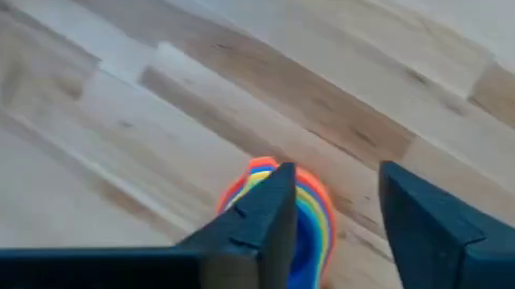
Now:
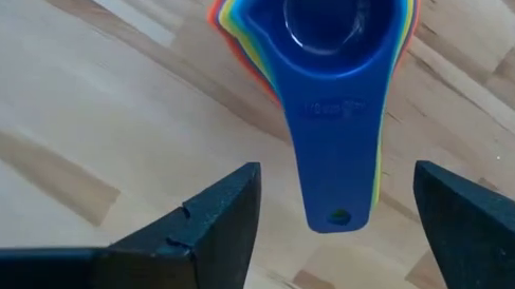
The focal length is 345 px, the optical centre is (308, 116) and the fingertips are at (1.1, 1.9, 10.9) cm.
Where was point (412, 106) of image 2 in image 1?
[360, 273]
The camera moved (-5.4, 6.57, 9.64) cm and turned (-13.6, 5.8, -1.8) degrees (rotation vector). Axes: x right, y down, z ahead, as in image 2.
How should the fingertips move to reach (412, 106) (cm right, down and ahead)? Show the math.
Match in image 1: (360, 273)
Lens distortion: small
Without the rotation = (360, 273) rotated by (13.6, -5.8, 1.8) degrees = (319, 182)
Shift in x = 319 - 412 = -93 px
Pixels from centre = 319 - 308 = 11 px
Depth = (focal length * move right - pixels from centre * move ahead) / shift = (345 * (-5.4) - 11 * 9.64) / (-93) = (-1863 - 106.04) / (-93) = -1969.04 / (-93) = 21.2 cm
Right of the camera = (x - centre x) * depth / focal length = (412 - 308) * 21.2 / 345 = 6.4 cm
Down from the camera = (y - centre y) * depth / focal length = (106 - 116) * 21.2 / 345 = -0.6 cm
From the fingertips = (right, down, depth) - fingertips = (6.4, -0.6, 21.2) - (1.1, 1.9, 10.9) = (5.3, -2.5, 10.3) cm
Would the fingertips close on that exact spot? no
